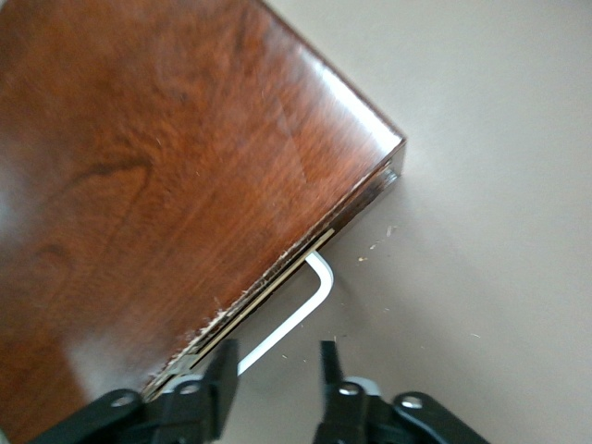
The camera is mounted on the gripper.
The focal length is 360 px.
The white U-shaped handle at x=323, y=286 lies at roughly 25 centimetres from the camera.
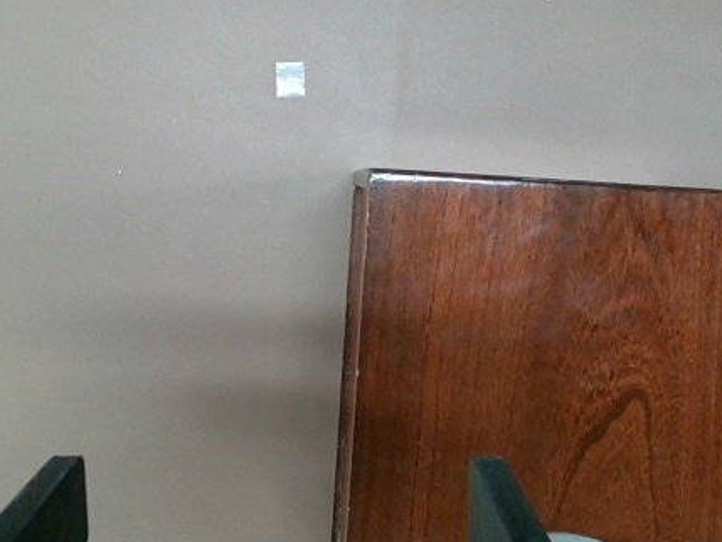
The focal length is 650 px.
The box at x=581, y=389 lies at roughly 38 centimetres from the camera.
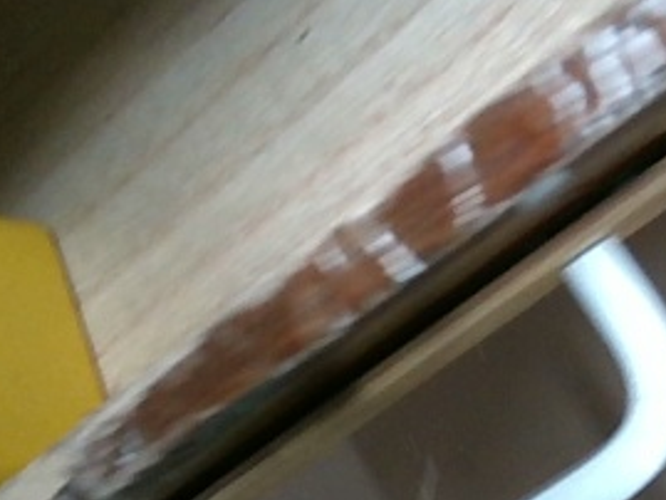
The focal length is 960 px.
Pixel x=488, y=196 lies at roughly 10 centimetres from the camera.
